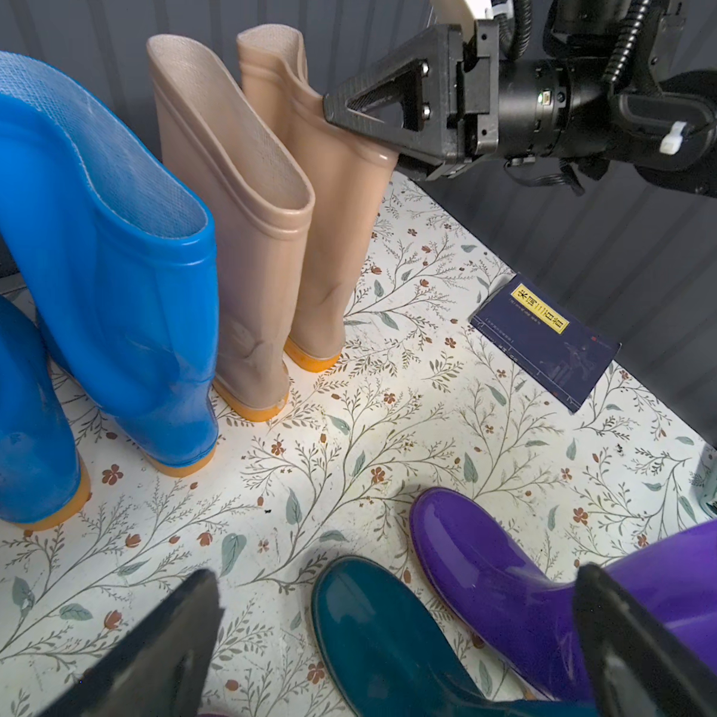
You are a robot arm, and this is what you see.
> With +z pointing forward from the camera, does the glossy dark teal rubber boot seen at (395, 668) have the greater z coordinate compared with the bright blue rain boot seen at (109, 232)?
yes
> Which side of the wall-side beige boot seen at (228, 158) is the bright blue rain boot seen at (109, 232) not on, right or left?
right
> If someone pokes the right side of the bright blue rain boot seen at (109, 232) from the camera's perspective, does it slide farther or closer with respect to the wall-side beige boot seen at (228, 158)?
farther
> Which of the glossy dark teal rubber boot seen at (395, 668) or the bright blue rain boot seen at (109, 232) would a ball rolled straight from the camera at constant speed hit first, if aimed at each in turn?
the bright blue rain boot
